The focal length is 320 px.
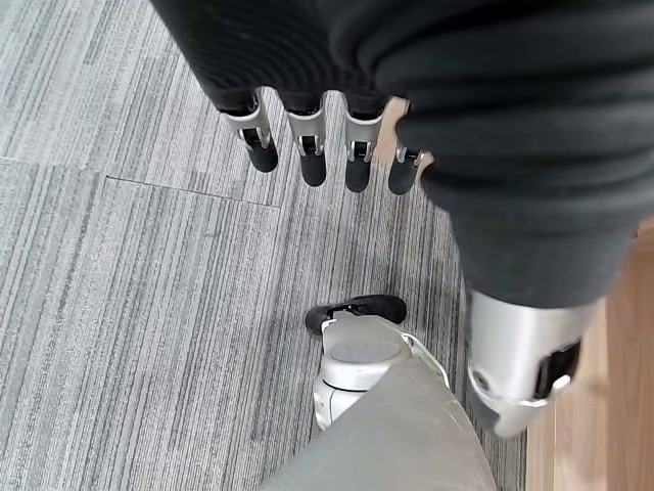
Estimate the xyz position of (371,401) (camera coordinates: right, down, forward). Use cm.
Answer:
(2.1, 7.9, 18.1)

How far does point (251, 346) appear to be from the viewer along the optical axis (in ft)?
1.798

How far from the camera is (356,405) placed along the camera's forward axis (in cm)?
18.2

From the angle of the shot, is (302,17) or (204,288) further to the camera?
(204,288)

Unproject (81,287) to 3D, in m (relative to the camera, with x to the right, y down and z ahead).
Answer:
(-0.418, 0.042, 0.531)

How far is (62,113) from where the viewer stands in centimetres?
57.3

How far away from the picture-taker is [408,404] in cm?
17.5

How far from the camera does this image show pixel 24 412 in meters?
0.492

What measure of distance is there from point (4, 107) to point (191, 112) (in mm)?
325

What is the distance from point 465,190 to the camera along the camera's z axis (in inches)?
2.27

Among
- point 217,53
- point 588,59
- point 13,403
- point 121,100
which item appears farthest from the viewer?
point 121,100

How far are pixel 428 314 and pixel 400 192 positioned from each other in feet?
1.515

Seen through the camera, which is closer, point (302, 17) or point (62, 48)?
point (302, 17)

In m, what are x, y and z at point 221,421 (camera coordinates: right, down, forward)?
(-0.184, 0.260, 0.524)

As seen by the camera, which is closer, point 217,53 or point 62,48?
point 217,53

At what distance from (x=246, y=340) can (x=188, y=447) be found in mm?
186

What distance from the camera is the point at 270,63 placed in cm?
7.5

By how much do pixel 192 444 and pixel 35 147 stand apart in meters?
0.576

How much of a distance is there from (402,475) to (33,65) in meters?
0.862

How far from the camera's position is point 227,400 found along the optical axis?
53.0 cm

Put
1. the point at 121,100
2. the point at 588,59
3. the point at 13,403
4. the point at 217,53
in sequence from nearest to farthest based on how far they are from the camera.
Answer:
1. the point at 588,59
2. the point at 217,53
3. the point at 13,403
4. the point at 121,100

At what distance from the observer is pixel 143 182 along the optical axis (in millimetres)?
570

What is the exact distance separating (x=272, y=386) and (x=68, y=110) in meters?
0.609
